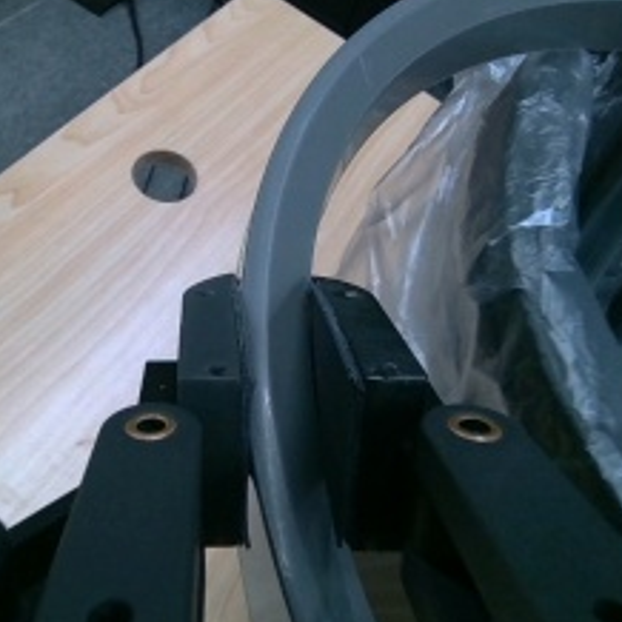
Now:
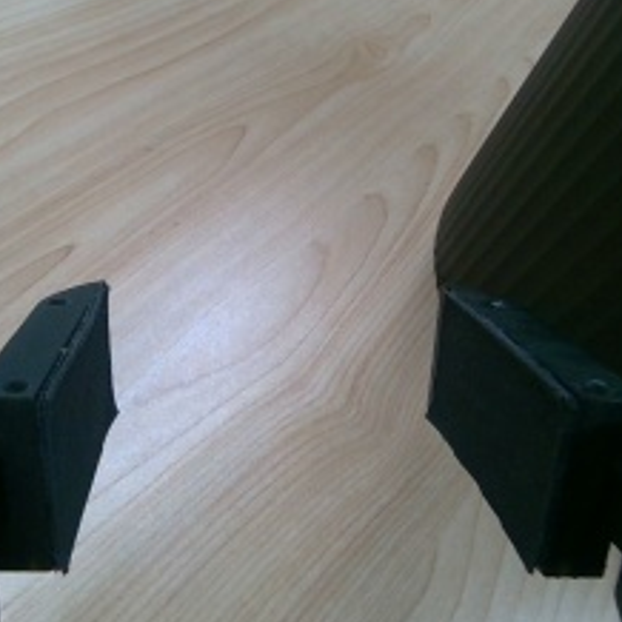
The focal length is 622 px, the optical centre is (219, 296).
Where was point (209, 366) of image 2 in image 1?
hidden
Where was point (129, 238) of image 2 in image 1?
hidden
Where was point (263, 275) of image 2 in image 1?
hidden
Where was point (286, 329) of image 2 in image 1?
hidden
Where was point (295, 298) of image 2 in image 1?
hidden
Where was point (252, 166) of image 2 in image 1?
hidden
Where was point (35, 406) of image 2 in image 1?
on the gripper
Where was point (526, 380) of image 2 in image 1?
on the gripper
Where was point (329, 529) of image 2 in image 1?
out of view
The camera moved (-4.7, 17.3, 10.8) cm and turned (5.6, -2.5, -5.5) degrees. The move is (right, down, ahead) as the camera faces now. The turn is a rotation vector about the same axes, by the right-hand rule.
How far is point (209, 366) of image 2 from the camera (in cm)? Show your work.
In image 1: hidden, so can't triangulate
Estimated depth ≈ 20.4 cm
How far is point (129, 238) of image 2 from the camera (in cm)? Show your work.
In image 1: hidden, so can't triangulate
Estimated depth ≈ 22.5 cm
